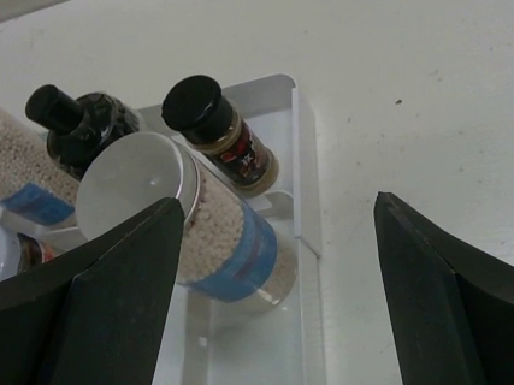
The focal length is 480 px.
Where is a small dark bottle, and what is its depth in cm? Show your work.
Pixel: (83, 125)
Opposite edges: (47, 144), (105, 95)
Size in pixels = √((105 - 47)² + (144 - 95)²) = 76 px
True size ≈ 4.8 cm
Depth = focal length × true size / size in pixels = 480 × 4.8 / 76 = 30.3 cm
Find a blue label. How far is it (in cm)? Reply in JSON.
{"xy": [39, 206], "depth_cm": 34.7}
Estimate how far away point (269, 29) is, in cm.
45.9
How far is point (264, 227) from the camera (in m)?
0.282
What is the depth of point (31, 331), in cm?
6.5
